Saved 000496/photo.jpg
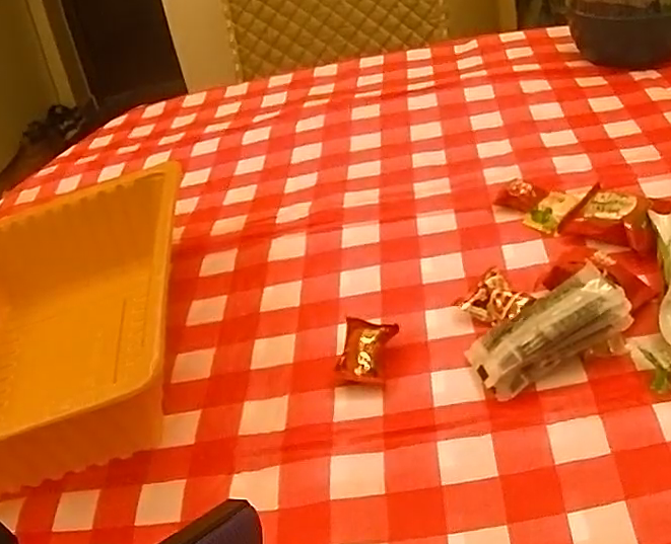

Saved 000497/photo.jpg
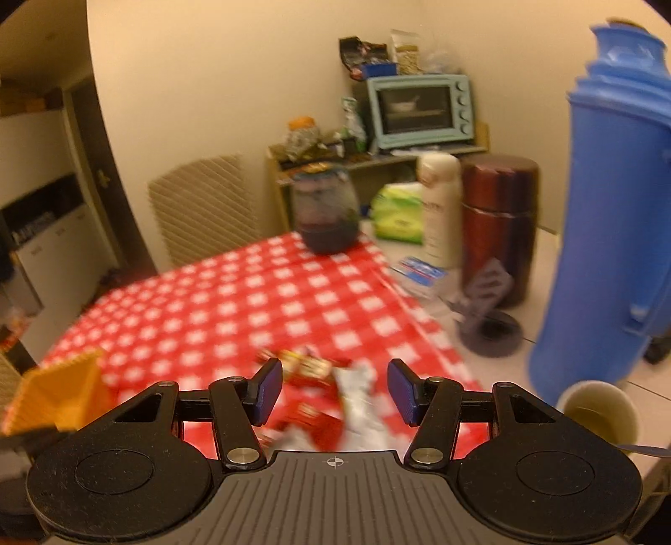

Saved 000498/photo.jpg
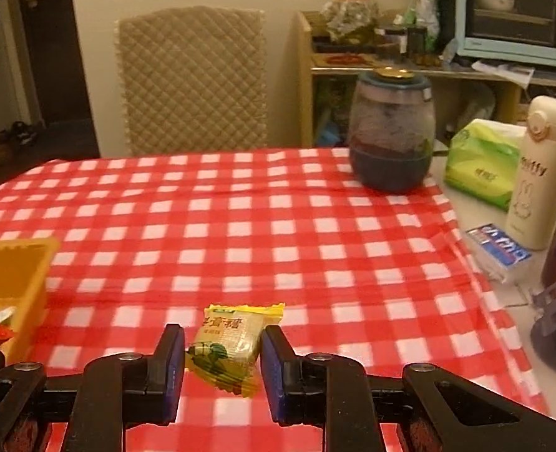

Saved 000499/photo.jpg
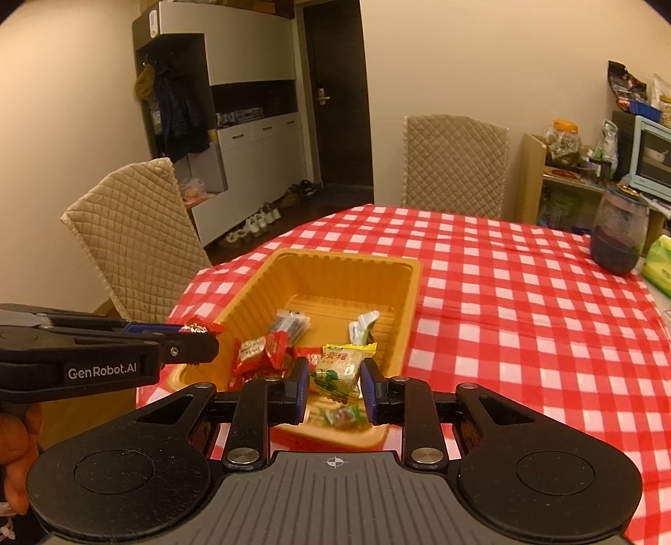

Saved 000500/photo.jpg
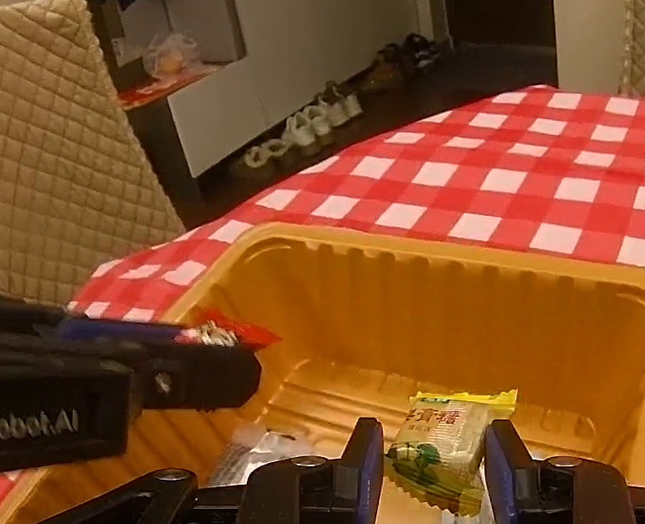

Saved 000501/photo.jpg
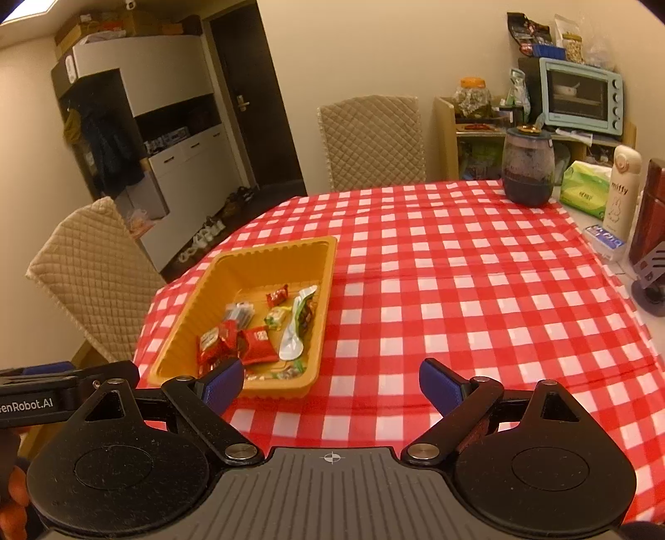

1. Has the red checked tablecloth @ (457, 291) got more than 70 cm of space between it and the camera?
No
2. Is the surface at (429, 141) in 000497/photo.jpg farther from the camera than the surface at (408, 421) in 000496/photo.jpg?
Yes
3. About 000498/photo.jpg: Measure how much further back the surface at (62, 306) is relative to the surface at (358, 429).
40 cm
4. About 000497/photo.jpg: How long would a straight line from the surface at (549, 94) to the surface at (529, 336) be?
87 cm
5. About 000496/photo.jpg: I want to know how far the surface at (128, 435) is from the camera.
42 cm
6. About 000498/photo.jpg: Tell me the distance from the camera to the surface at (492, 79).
123 cm
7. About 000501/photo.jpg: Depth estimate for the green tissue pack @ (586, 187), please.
50 cm
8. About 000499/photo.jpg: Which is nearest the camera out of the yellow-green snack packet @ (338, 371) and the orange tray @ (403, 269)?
The yellow-green snack packet
